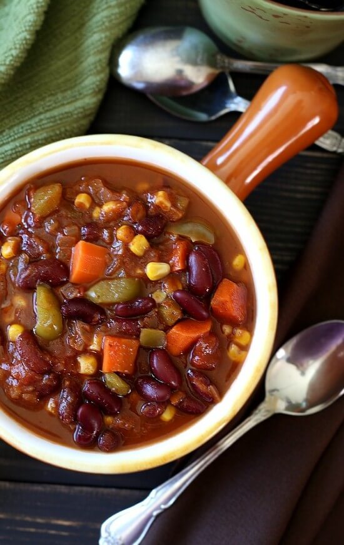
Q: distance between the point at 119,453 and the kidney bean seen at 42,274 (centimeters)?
approx. 7.9 cm
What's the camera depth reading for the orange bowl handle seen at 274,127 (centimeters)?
approx. 35.0 cm
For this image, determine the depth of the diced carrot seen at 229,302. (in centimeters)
approx. 34.1 cm
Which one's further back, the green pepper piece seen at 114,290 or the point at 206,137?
the point at 206,137
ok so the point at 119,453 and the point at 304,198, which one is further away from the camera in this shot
the point at 304,198
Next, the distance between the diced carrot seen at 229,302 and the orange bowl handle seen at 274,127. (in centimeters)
approx. 7.6 cm
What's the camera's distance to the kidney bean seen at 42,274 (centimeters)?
approx. 33.1 cm
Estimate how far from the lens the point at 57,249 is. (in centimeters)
approx. 33.8 cm
